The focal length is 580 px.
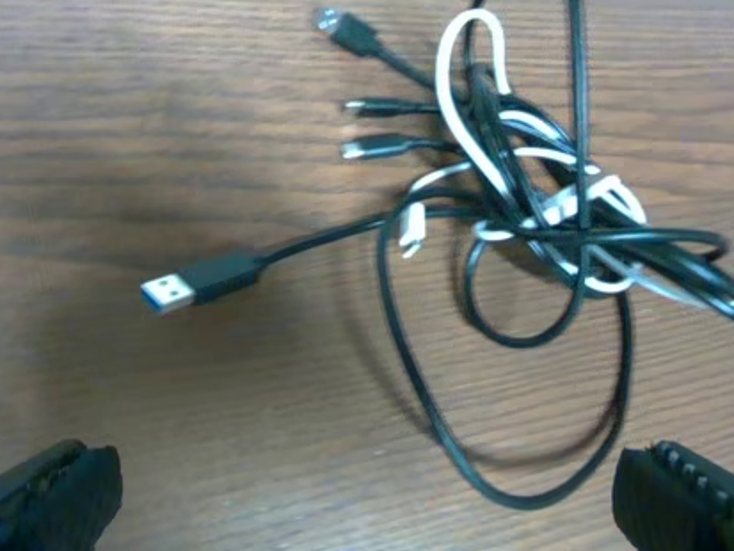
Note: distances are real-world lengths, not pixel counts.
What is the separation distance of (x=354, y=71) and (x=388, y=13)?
0.148ft

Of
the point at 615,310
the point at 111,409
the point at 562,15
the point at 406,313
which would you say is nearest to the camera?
the point at 111,409

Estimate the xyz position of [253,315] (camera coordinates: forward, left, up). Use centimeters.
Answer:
(21.9, 4.3, -1.5)

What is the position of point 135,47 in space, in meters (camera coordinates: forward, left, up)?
(0.247, 0.099, 0.098)

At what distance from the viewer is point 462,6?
309mm

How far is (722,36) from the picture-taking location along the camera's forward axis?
1.185 feet

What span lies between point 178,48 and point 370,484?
0.199 meters

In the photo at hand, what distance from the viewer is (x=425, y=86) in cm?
27.7

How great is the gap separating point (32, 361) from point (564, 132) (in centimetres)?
24.4

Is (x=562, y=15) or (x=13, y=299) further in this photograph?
(x=562, y=15)

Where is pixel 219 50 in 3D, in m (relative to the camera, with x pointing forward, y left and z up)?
(0.257, 0.066, 0.101)

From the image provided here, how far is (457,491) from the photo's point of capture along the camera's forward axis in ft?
0.708

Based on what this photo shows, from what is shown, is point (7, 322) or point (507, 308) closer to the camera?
point (7, 322)

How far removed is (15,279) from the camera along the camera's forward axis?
202mm

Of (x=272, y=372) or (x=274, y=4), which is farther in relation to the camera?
(x=274, y=4)

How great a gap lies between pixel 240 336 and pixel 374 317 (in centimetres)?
5.3

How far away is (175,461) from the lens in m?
0.195

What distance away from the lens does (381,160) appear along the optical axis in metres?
0.259

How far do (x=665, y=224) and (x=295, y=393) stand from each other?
8.11 inches

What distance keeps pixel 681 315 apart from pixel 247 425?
0.678ft

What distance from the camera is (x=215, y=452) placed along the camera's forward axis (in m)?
0.199

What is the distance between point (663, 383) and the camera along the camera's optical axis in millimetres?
257

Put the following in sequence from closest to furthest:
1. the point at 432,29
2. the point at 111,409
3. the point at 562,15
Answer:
1. the point at 111,409
2. the point at 432,29
3. the point at 562,15
